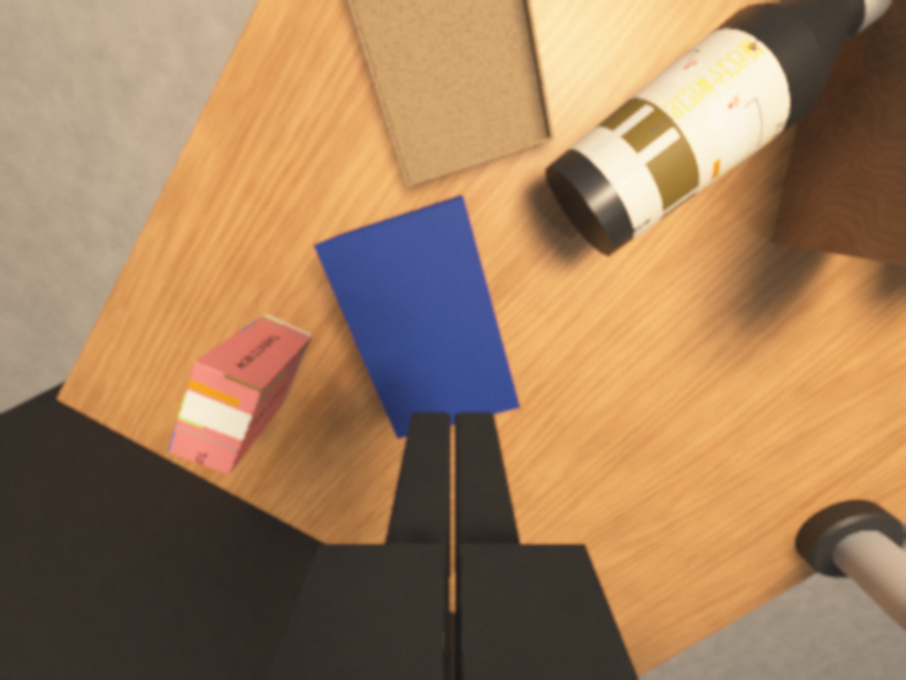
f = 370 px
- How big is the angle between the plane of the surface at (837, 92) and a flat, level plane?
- About 90°
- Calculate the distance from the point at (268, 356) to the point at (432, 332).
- About 113 mm
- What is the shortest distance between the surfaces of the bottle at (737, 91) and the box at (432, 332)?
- About 54 mm
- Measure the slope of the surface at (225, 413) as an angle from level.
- About 0°
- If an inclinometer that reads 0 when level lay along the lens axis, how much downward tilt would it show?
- About 68°
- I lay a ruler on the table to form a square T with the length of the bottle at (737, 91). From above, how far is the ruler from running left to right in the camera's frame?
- About 52°
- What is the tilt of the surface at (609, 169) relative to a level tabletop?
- About 28°
